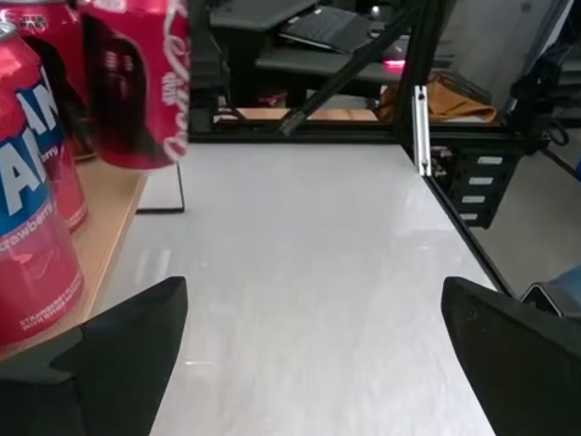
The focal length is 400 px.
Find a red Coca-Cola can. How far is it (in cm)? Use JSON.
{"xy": [134, 38], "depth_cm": 22.0}
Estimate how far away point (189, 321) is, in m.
0.388
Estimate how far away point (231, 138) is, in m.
0.697
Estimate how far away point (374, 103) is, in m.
0.896
